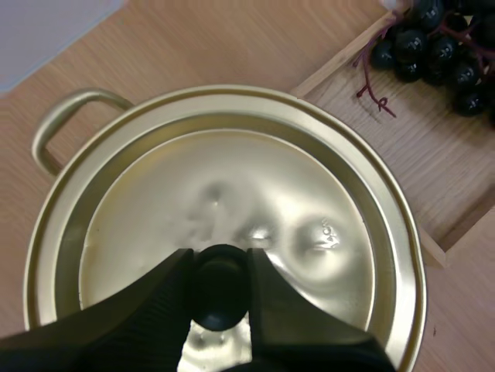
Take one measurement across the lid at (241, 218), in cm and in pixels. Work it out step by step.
Physical size ≈ 17.2 cm
Edge pixels: (48, 196), (418, 239)
Size in pixels = √((418 - 48)² + (239 - 196)²) = 372 px
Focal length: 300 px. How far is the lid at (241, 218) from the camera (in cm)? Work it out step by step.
Distance = focal length · physical size / size in pixels = 300 · 17.2 / 372 = 13.9 cm
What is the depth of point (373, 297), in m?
0.142
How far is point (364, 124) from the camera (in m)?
0.225
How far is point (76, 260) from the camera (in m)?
0.144
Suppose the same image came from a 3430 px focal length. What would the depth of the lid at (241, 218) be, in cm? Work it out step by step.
Distance = focal length · physical size / size in pixels = 3430 · 17.2 / 372 = 158.6 cm
